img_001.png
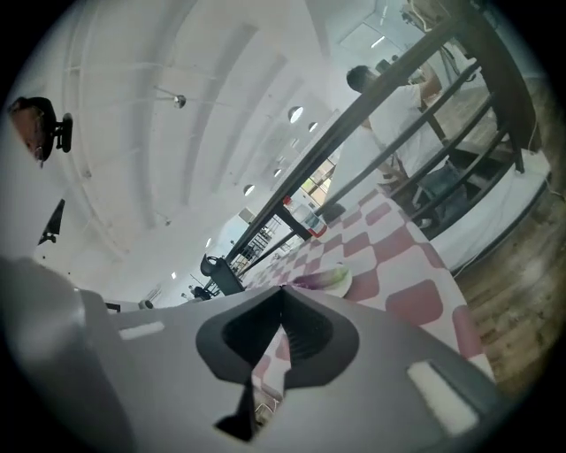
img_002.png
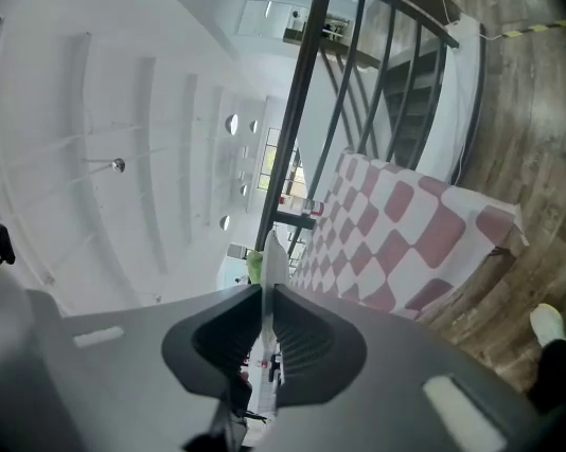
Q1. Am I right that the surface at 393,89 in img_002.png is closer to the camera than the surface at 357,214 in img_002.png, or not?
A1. No.

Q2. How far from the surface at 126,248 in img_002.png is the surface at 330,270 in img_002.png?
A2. About 160.7 inches apart.

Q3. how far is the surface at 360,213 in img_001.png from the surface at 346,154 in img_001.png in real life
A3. Estimated: 65.9 inches.

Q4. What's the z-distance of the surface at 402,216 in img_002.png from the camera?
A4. I'd say 12.0 inches.

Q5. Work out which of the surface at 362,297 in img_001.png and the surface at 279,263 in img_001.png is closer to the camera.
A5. The surface at 362,297 in img_001.png is closest.

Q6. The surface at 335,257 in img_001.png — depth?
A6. I'd estimate 15.6 inches.

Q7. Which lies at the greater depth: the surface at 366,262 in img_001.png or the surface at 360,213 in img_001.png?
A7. The surface at 360,213 in img_001.png lies farther out.

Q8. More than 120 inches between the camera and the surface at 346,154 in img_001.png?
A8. No.

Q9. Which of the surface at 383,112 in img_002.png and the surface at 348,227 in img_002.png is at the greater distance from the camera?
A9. Probably the surface at 383,112 in img_002.png.

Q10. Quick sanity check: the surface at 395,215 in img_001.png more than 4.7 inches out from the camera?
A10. Yes.

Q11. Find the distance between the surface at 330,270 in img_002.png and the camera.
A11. Looks like 23.4 inches.

